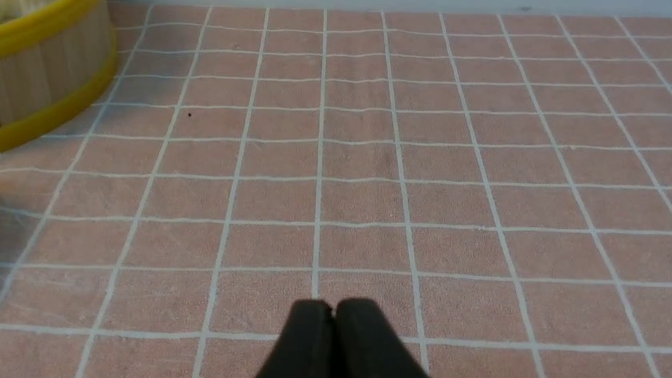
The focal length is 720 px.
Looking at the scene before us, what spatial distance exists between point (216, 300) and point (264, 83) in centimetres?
19.8

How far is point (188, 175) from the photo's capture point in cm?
39.5

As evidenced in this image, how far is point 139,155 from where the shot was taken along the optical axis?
1.349 ft

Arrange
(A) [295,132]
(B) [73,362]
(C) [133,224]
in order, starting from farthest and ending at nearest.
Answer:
1. (A) [295,132]
2. (C) [133,224]
3. (B) [73,362]

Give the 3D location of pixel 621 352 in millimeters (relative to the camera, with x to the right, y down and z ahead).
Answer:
(115, 66, 301)

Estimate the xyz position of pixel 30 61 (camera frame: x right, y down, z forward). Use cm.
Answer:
(-17.3, -7.3, 40.5)

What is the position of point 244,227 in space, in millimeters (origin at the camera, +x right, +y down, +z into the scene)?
(-46, 19, 361)

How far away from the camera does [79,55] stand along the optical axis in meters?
0.440

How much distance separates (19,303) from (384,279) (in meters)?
0.162

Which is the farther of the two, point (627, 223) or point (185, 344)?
point (627, 223)

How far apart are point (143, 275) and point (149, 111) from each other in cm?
15.2

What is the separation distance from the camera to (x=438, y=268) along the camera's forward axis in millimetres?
339

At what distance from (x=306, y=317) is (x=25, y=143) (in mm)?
363

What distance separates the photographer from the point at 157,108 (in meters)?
0.453

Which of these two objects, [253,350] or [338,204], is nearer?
[253,350]

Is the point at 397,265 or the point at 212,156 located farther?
the point at 212,156

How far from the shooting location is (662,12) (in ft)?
1.902

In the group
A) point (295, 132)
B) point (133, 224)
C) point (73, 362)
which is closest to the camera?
point (73, 362)

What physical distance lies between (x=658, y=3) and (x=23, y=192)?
484 millimetres

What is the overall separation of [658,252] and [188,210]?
22.9 centimetres

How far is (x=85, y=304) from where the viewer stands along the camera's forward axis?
0.316 metres

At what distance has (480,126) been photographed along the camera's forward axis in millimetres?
436

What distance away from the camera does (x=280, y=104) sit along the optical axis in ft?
1.499
